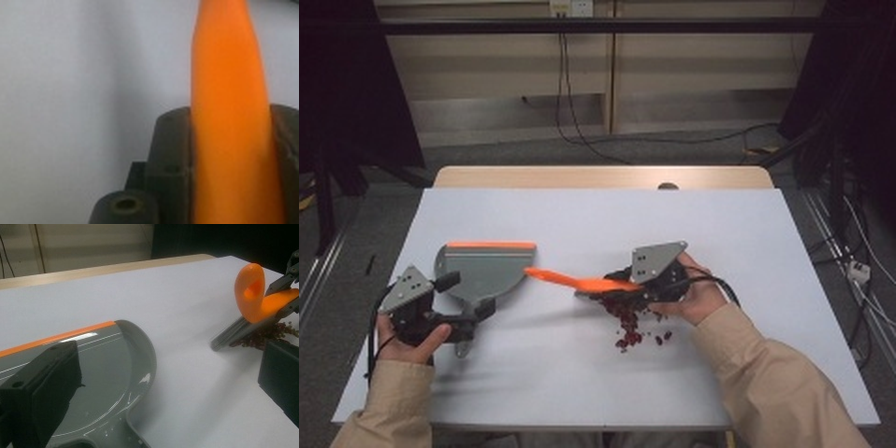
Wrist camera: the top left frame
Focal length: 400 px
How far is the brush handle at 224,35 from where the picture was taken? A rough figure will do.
Estimated at 100 millimeters.
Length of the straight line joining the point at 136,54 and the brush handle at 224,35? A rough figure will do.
Around 101 millimeters.
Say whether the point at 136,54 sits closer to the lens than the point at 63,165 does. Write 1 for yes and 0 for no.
0
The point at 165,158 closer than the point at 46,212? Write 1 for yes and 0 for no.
1
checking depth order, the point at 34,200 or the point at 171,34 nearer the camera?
The point at 34,200 is nearer the lens.
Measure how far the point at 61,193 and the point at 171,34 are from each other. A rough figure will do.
My estimate is 103 millimeters.
